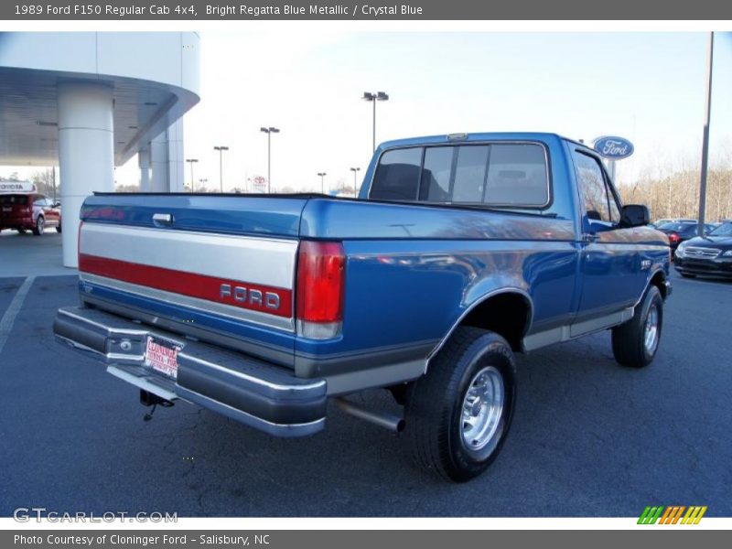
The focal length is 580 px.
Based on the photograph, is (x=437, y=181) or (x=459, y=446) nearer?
(x=459, y=446)

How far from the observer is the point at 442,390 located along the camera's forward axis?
10.0 ft

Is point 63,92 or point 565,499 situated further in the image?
point 63,92

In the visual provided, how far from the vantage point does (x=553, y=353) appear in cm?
647

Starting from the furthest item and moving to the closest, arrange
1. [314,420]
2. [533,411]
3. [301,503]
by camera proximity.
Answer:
[533,411] > [301,503] > [314,420]

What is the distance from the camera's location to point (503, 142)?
14.7 feet

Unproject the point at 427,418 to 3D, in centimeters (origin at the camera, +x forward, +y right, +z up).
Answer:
(306, 33, -76)

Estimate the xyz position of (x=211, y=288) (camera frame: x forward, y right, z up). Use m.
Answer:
(2.90, -0.77, -0.07)

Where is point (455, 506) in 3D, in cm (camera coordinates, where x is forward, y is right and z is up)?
(310, 48, -124)

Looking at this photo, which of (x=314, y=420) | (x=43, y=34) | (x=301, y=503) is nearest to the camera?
(x=314, y=420)

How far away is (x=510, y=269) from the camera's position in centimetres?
346

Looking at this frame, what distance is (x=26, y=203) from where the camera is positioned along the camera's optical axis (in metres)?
23.0

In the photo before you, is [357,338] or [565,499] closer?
[357,338]

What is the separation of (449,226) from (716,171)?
67397mm

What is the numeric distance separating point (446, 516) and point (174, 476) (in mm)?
1572

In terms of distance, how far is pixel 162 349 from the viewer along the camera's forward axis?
3.12 m

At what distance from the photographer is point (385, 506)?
309 centimetres

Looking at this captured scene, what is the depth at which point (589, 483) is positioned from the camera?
3.39 metres

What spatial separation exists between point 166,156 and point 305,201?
26.1 metres

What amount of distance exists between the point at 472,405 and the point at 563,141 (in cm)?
212

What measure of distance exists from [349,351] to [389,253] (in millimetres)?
482

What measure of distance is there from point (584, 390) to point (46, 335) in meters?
5.94

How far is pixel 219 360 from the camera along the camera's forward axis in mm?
2730
